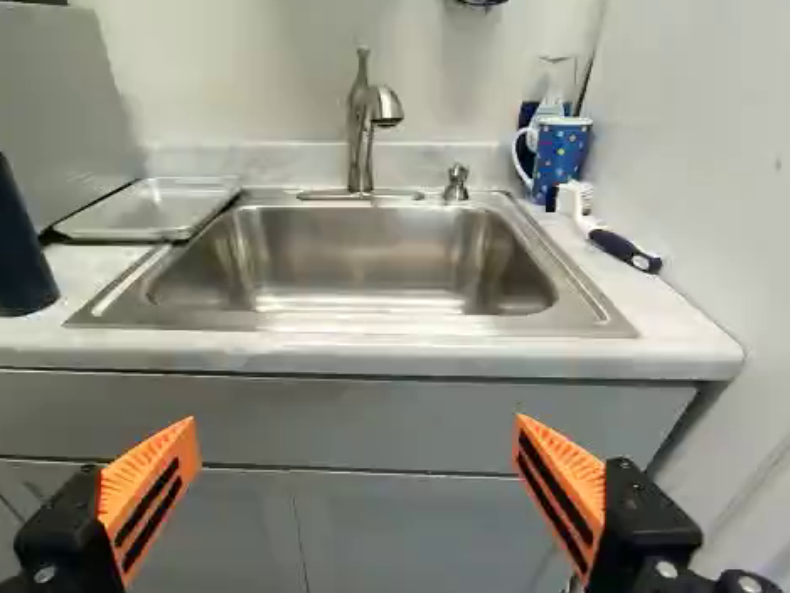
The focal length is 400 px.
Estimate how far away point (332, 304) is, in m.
0.810
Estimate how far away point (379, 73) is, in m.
0.754
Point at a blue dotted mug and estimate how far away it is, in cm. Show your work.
Position in the image: (563, 135)
Edges: (552, 117), (552, 189)
Size in the image = 189 - 117 = 72 px
Real size ~ 11.3 cm
Distance = focal length * real size / size in the image = 400 * 11.3 / 72 = 62.8 cm
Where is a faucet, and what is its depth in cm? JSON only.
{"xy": [376, 108], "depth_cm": 54.5}
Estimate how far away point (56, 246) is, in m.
0.600
